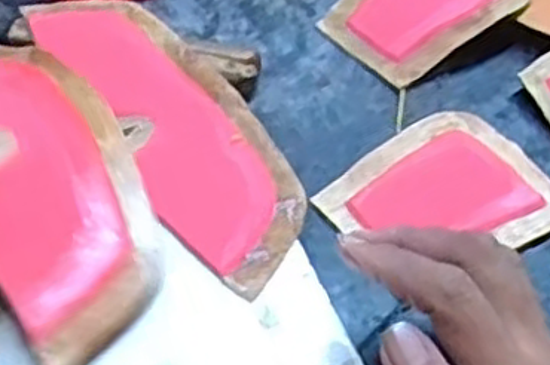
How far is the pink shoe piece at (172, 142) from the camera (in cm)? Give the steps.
Edge pixels: (45, 3), (252, 301)
Physical span ~ 16.5 cm
Span in the image = sqrt((252 - 45)**2 + (301 - 3)**2) = 363 px
Focal length ~ 950 px
Depth = focal length * physical span / span in the image = 950 * 16.5 / 363 = 43.2 cm
